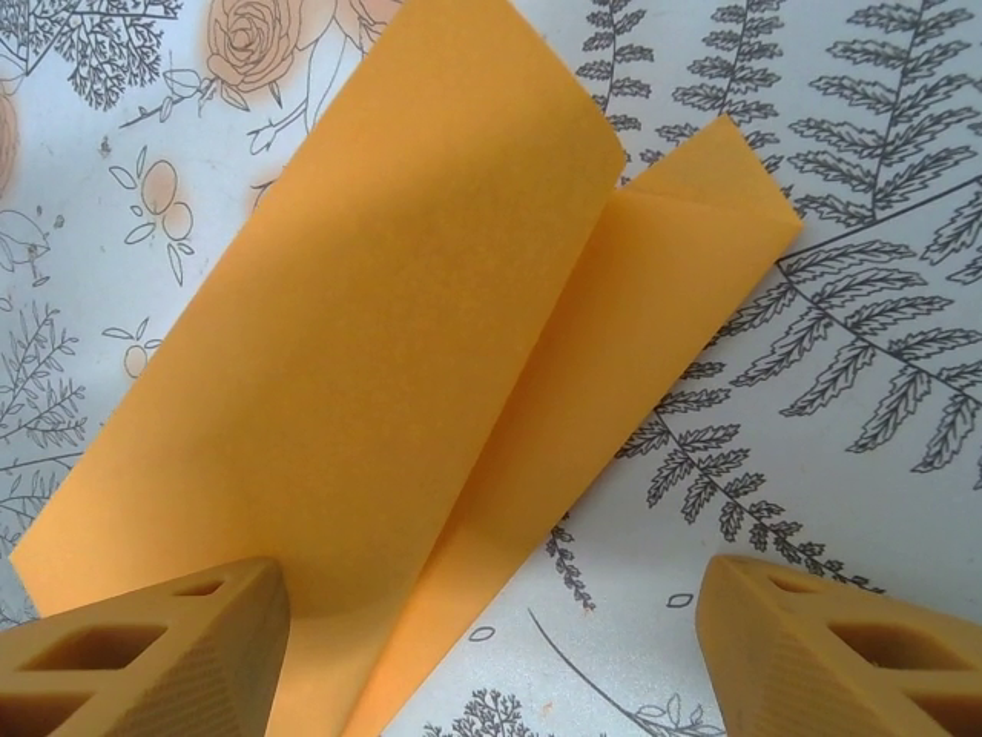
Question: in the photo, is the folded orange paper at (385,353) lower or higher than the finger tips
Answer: Higher.

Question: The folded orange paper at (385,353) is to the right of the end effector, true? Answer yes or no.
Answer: No.

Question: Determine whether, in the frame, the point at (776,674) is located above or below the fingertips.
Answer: Below.

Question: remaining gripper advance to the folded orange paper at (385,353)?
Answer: 0.9 centimeters.

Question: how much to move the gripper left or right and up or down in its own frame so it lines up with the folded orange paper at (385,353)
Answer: Left by 1.6 centimeters, then up by 3.6 centimeters.

